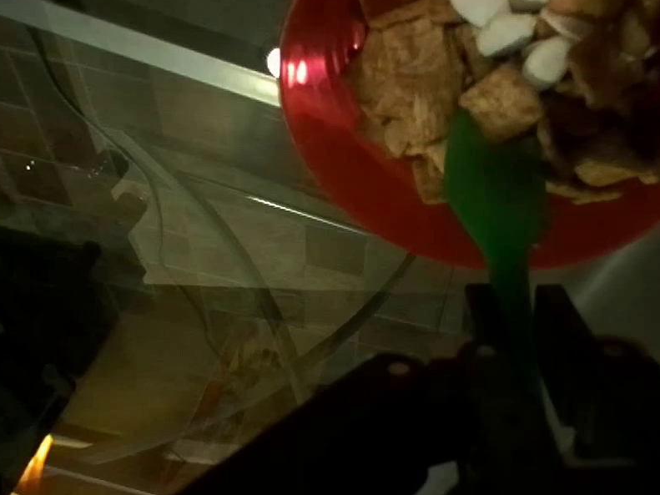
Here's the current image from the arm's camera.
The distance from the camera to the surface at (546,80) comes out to 151 millimetres.
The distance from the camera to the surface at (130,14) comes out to 261 millimetres.
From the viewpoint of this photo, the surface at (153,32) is 257 millimetres away.
